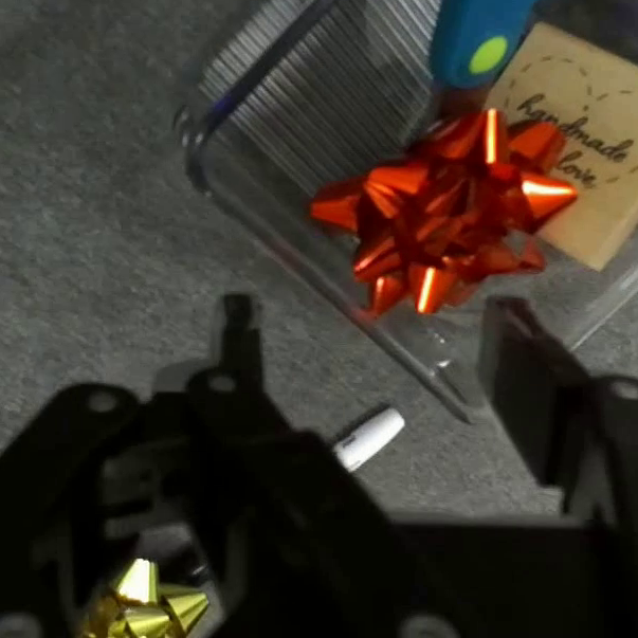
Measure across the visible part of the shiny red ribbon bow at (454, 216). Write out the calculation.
Real size: about 6.2 cm
Endpoints: (353, 272), (555, 161)
Size in the image = sqrt((555 - 353)^2 + (272 - 161)^2) = 230 px
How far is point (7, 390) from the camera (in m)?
0.235
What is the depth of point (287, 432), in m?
0.104
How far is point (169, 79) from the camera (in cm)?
20.7
